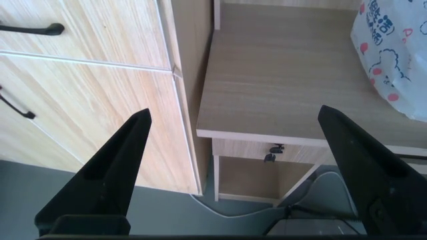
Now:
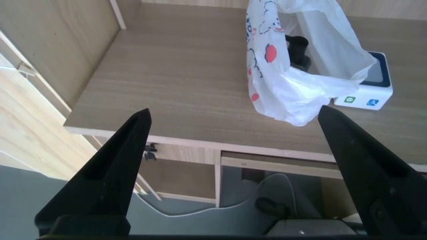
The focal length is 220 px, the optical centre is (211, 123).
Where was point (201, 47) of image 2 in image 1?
[302, 48]
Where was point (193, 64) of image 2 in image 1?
[302, 65]
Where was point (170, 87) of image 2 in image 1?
[289, 88]
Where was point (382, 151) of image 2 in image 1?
on the gripper
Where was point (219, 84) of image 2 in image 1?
[335, 84]
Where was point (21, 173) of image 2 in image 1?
[66, 177]
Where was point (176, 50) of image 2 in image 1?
[278, 50]
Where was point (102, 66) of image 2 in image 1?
[211, 67]
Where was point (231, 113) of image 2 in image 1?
[360, 114]
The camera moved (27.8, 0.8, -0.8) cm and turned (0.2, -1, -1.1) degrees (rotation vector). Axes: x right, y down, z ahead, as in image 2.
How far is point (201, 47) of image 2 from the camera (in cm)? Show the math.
In image 1: (302, 48)
Lens distortion: small
Corrected for the turn = (302, 48) rotated by (-0.2, 1, 1.1) degrees = (308, 50)
Shift in x = 308 − 201 = 107 px
Pixels from centre = 308 − 211 = 97 px
Depth = (focal length × move right − pixels from centre × move ahead) ÷ shift = (220 × 27.8 − 97 × (-0.8)) ÷ 107 = (6116 − (-77.6)) ÷ 107 = 6193.6 ÷ 107 = 57.9 cm
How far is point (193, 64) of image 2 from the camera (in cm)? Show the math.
In image 1: (302, 65)
Lens distortion: small
Corrected for the turn = (302, 65) rotated by (-0.2, 1, 1.1) degrees = (308, 67)
Shift in x = 308 − 193 = 115 px
Pixels from centre = 308 − 211 = 97 px
Depth = (focal length × move right − pixels from centre × move ahead) ÷ shift = (220 × 27.8 − 97 × (-0.8)) ÷ 115 = (6116 − (-77.6)) ÷ 115 = 6193.6 ÷ 115 = 53.9 cm
